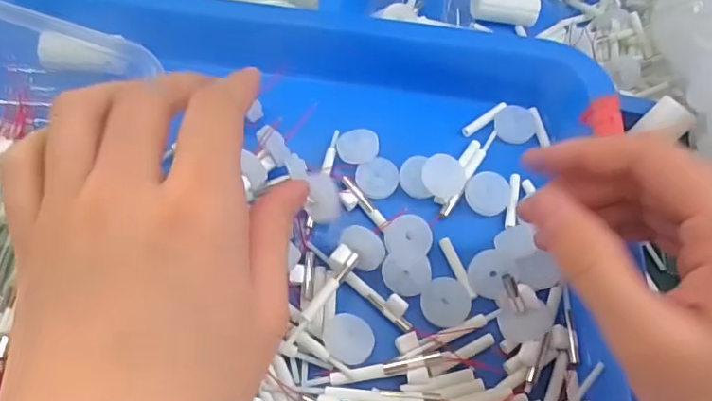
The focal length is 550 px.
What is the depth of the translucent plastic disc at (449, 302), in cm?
23.7
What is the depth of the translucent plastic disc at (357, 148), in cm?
27.2
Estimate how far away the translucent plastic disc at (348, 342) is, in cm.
22.2
